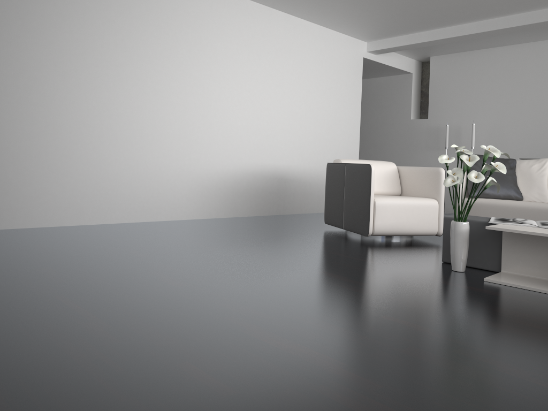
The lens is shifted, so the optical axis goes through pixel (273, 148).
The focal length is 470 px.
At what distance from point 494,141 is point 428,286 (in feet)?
16.5

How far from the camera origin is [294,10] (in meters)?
5.73

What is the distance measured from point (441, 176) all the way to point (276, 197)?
2183 millimetres

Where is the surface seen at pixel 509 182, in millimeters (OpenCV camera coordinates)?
(2330, 335, 4667)

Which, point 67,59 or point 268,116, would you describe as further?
point 268,116

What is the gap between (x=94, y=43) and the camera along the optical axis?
13.8 ft

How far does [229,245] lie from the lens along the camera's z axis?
3.47m

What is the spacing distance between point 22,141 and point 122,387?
3.11 meters

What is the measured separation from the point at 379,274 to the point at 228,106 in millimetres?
2973

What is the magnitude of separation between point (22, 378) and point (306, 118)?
507cm

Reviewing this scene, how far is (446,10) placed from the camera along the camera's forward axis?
5475mm

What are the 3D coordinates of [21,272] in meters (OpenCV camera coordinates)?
(-1.29, 0.63, 2.41)

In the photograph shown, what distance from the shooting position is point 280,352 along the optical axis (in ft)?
5.04

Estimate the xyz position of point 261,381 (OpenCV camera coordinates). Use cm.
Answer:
(-3, 66, 133)

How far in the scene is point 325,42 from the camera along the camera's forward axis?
6.37 m

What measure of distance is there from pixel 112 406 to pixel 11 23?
11.5 ft

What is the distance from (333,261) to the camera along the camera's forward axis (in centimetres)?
306

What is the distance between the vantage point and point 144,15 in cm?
454

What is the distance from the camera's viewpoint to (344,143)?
6.67 metres

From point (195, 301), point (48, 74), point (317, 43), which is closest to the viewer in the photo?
point (195, 301)

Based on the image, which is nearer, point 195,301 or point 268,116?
point 195,301

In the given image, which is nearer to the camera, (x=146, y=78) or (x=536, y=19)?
(x=146, y=78)

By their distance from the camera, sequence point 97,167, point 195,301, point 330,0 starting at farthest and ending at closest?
point 330,0
point 97,167
point 195,301
